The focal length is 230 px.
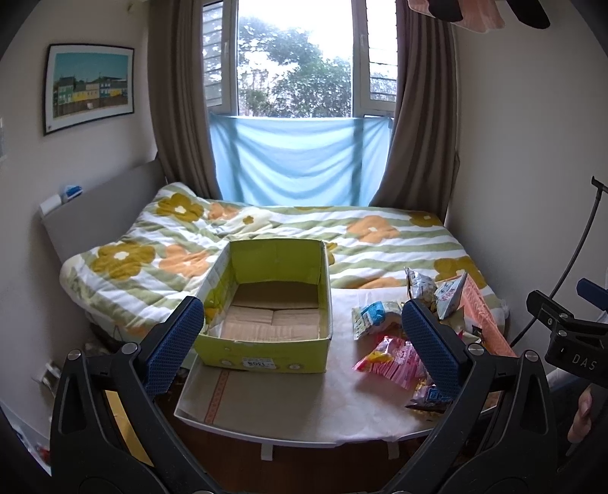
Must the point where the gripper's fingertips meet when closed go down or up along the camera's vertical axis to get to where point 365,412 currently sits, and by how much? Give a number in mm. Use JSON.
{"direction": "down", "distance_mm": 284}

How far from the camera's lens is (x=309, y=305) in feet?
1.882

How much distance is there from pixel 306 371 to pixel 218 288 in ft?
0.907

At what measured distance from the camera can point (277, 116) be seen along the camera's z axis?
1545mm

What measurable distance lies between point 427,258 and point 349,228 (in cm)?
48.2

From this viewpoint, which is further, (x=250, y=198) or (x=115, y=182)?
(x=250, y=198)

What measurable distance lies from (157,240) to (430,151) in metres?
1.834

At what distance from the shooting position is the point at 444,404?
279mm

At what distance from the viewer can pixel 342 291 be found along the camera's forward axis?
0.635 metres

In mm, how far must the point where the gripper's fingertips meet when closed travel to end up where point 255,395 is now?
364

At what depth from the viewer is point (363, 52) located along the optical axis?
1.248 m

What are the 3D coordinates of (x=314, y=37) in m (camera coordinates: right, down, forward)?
(0.085, -1.471, 1.269)

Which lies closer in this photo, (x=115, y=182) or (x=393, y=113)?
(x=115, y=182)

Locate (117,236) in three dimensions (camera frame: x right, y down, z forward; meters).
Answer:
(-1.048, 0.009, 1.007)

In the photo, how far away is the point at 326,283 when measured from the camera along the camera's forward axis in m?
0.479

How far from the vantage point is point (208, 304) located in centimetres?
45.8

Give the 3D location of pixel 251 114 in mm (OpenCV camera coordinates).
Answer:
(-388, -900, 1545)

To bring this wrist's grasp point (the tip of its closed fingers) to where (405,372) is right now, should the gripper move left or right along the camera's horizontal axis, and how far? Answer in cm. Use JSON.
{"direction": "right", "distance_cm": 18.8}

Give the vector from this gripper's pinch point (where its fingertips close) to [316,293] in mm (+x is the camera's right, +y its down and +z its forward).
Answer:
(36, 121, 483)

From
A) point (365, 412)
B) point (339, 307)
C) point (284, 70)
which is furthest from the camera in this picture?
point (284, 70)

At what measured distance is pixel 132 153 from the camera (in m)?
1.186

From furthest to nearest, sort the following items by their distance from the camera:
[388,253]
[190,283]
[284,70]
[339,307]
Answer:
[284,70]
[388,253]
[190,283]
[339,307]

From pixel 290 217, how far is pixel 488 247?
1221mm

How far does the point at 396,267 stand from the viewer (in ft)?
3.437

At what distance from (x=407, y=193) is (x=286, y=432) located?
166.1 centimetres

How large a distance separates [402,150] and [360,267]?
36.37 inches

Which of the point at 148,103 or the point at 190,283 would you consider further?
the point at 148,103
